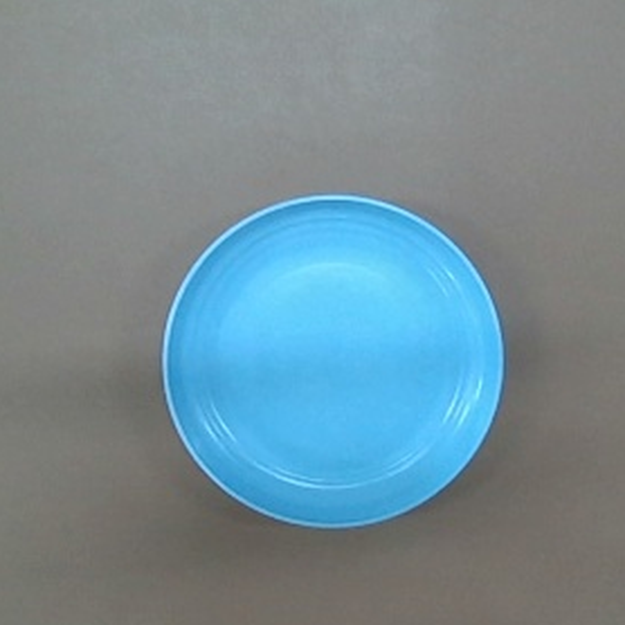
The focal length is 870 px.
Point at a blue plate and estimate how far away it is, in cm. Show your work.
Position in the image: (333, 331)
Edges: (214, 479), (451, 243)
Apparent span = √((451 − 214)² + (479 − 243)²) = 334 px
True span ≈ 19.5 cm
Distance = focal length × true span / apparent span = 870 × 19.5 / 334 = 50.8 cm
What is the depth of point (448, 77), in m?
0.492
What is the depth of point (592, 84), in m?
0.498
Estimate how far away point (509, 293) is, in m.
0.524
